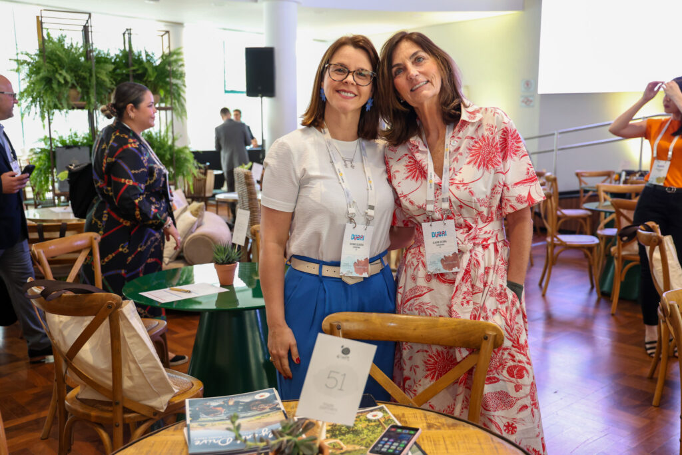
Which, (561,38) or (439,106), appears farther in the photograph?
(561,38)

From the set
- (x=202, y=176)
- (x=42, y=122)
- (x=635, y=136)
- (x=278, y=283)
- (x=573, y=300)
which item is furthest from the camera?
(x=202, y=176)

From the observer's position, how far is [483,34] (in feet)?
34.5

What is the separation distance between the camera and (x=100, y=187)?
3.16 meters

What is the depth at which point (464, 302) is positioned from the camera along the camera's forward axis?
1690 millimetres

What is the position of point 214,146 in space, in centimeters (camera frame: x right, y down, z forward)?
(-301, -191, 1379)

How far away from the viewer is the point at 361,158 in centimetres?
176

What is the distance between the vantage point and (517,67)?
10.0 metres

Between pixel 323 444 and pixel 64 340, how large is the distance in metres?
1.32

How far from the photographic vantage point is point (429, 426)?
1.30 meters

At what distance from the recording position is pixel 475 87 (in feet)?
35.7

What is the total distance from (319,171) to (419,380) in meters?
0.70

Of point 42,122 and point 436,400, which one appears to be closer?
point 436,400

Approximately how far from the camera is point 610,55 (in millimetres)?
9031

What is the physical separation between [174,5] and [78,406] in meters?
8.84

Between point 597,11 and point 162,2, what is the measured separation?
6.83 m

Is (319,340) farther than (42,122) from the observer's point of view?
No

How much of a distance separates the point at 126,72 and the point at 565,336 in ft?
16.3

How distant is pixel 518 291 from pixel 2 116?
323 centimetres

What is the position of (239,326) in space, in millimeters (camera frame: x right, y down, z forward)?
(-475, 464, 2715)

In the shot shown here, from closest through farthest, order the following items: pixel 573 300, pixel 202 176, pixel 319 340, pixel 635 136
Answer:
pixel 319 340 → pixel 635 136 → pixel 573 300 → pixel 202 176

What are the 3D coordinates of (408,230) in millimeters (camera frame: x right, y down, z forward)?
(226, 9, 1940)

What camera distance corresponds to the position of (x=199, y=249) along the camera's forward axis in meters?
4.95
